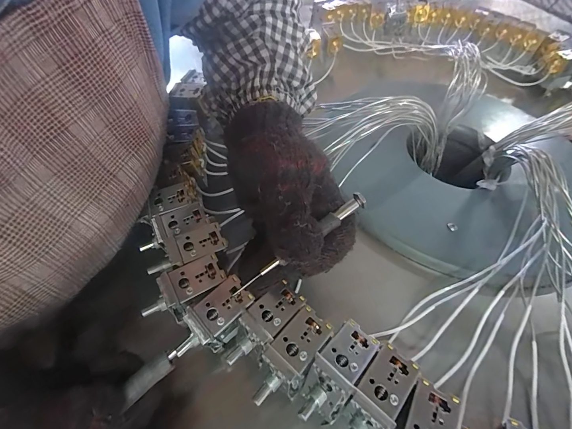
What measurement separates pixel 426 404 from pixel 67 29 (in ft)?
0.859

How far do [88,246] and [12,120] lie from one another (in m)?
0.080

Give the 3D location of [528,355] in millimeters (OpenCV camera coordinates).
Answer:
(174, 101, 235)

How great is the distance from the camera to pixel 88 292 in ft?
0.789

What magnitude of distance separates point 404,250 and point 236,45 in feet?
0.740

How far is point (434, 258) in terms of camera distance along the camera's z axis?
0.282 metres

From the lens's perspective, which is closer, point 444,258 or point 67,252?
point 67,252

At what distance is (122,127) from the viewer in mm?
195

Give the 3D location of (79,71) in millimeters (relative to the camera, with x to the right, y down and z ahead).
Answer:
(-110, -77, 163)

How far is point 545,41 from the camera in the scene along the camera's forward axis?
47.2 centimetres

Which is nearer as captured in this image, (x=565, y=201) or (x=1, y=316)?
(x=1, y=316)

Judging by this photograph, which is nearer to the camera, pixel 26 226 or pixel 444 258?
pixel 26 226

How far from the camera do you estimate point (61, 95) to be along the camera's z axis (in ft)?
0.529

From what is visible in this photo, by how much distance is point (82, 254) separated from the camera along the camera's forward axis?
0.192 metres

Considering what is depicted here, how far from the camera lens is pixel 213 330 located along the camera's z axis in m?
0.187

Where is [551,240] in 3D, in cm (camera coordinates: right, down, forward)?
(21.1, 2.0, 25.3)

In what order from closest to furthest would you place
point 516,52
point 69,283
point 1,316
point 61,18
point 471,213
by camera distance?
1. point 61,18
2. point 1,316
3. point 69,283
4. point 471,213
5. point 516,52

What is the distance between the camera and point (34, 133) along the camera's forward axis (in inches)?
6.13

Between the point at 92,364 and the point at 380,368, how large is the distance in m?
0.161

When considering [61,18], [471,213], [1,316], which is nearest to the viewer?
[61,18]

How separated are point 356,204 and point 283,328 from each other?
8.6cm

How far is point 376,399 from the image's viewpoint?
167mm

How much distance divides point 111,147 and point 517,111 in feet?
1.684
